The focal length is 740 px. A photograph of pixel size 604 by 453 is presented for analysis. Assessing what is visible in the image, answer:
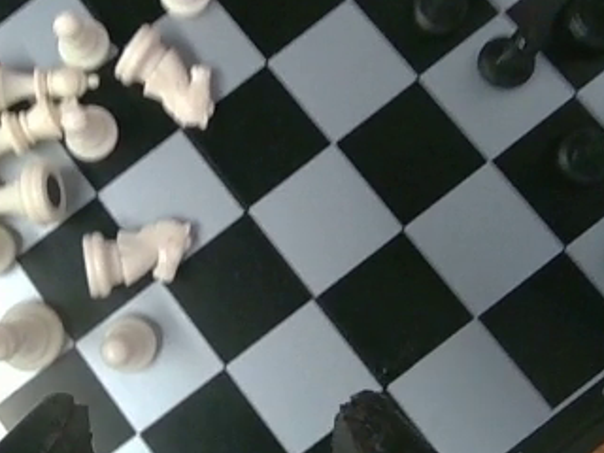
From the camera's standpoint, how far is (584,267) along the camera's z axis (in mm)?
219

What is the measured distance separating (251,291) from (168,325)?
0.086 ft

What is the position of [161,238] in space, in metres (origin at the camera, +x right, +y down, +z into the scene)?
(-0.040, 0.003, 0.209)

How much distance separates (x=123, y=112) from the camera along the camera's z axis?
218mm

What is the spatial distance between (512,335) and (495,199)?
3.8 centimetres

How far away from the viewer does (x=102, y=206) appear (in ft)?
0.710

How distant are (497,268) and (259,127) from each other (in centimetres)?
7.9

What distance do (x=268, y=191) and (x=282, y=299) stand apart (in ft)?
0.103

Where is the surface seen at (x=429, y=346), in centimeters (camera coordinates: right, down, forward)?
(3.5, 3.3, 21.7)

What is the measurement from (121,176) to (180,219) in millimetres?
22

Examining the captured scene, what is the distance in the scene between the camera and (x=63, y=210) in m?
0.213

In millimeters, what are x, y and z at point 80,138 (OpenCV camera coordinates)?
(-64, -25, 208)

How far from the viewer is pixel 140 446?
8.36 inches

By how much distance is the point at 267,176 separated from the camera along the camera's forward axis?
0.716 feet

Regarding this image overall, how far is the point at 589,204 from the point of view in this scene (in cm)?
22.0

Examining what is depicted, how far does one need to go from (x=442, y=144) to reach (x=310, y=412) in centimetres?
8.5

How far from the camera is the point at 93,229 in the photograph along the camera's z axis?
0.216 m

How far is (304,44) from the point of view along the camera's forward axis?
0.221 m
